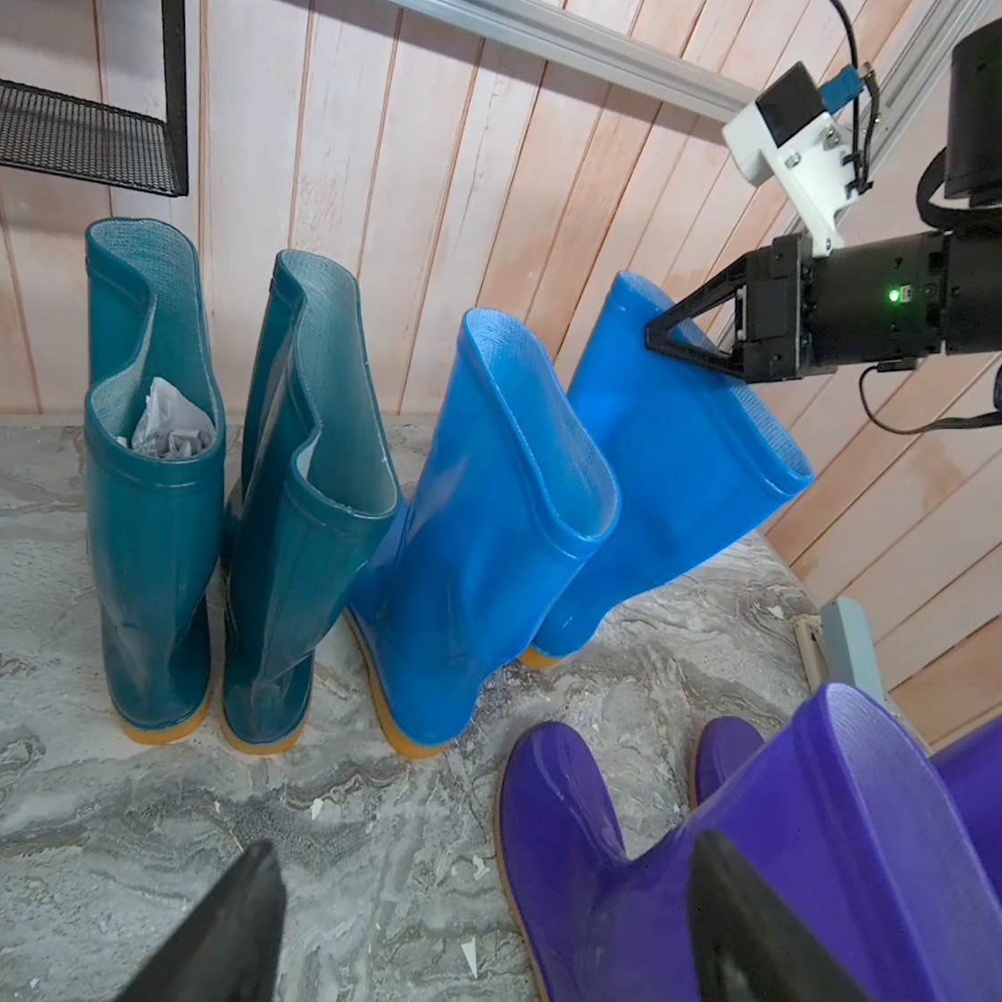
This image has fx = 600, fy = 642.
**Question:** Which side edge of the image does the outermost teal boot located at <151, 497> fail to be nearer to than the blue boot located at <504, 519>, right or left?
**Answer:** right

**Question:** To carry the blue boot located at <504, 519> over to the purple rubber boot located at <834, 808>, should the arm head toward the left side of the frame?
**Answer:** no

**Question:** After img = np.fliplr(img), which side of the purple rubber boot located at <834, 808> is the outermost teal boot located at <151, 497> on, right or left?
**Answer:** right

